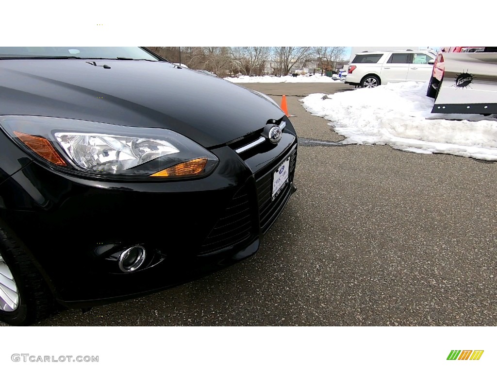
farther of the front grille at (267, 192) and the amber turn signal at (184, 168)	front grille
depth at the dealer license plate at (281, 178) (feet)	4.8
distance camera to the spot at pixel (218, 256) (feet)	4.1
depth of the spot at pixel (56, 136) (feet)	3.5
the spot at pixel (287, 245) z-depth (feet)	5.4
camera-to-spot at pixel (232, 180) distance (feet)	3.9
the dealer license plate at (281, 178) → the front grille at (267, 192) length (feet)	0.4
